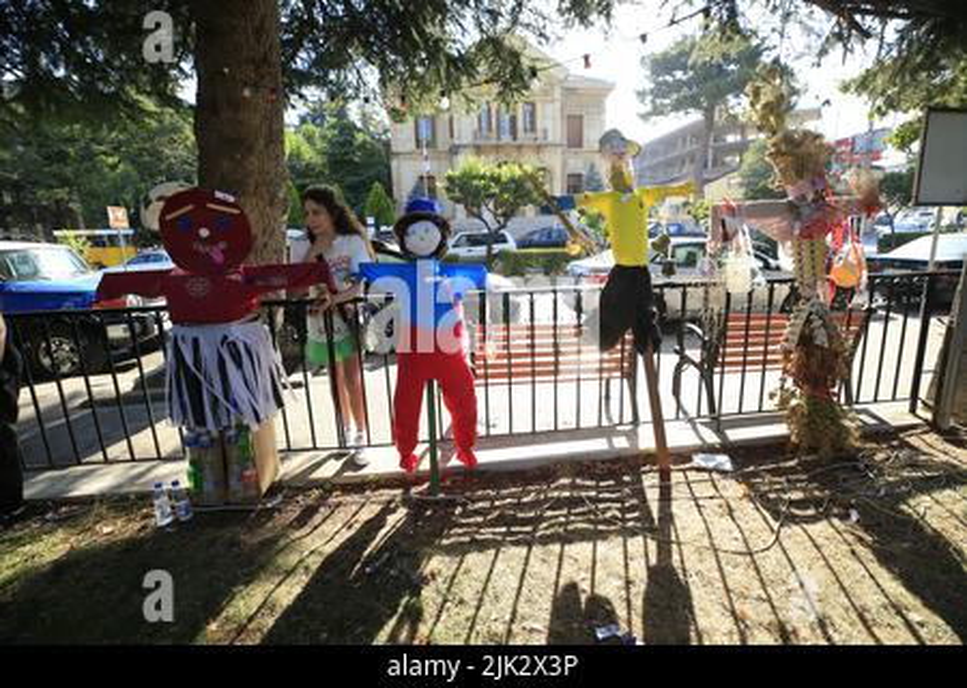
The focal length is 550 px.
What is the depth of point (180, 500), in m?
3.178
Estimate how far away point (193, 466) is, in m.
3.159
